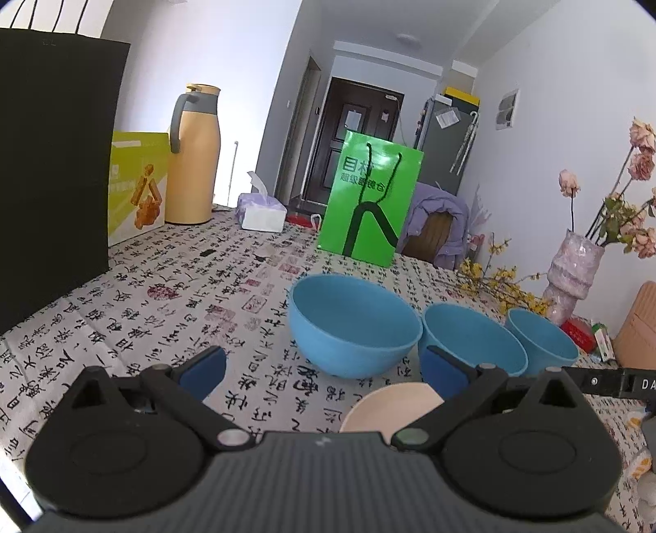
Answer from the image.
Side to side, the width of the green bag is about 7.0 inches.
Taking depth into account, the green bag near 376,174 and the pink vase near 575,265 are 22.1 inches apart.
